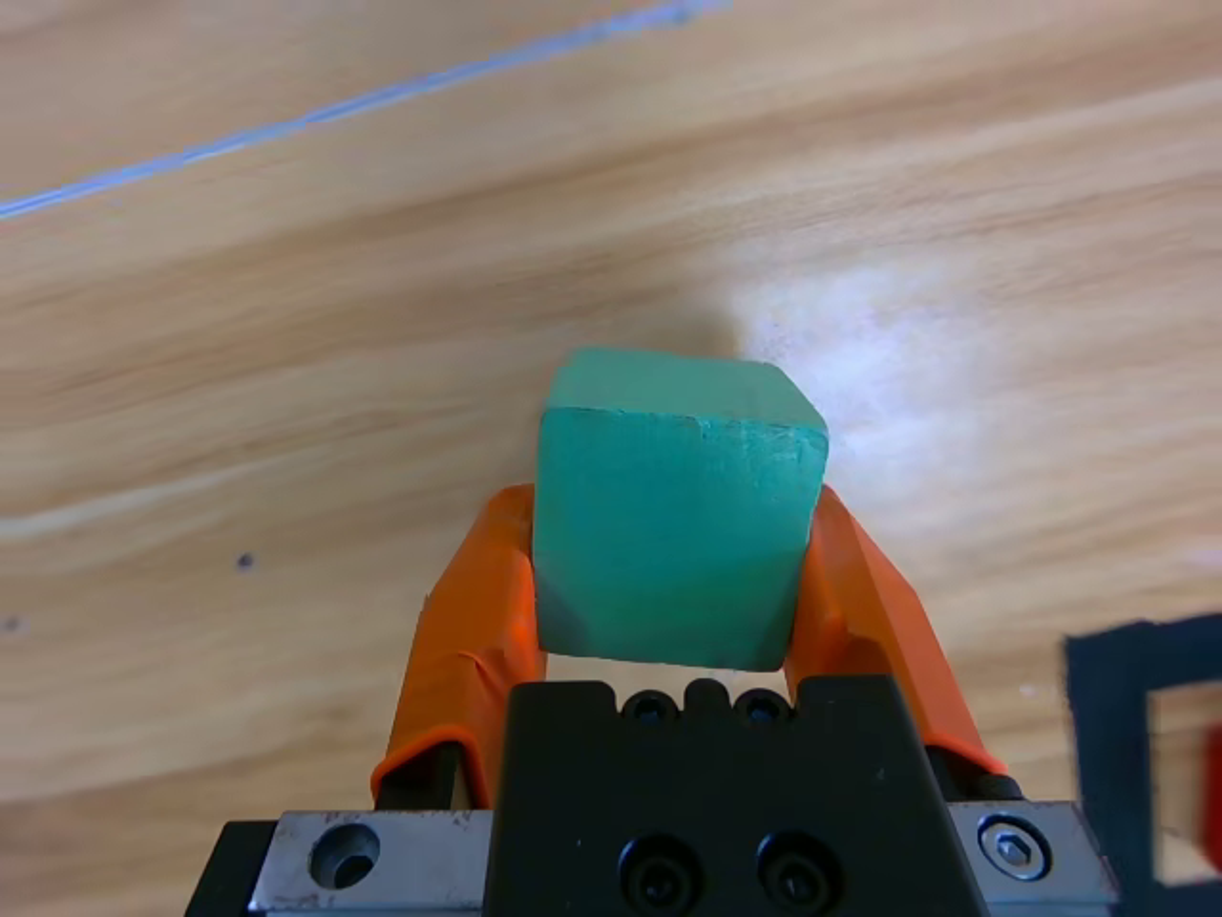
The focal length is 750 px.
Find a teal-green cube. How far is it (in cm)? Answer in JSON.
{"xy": [680, 463], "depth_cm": 10.6}
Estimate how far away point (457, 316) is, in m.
0.162
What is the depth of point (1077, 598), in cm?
17.7
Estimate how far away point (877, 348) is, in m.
0.161
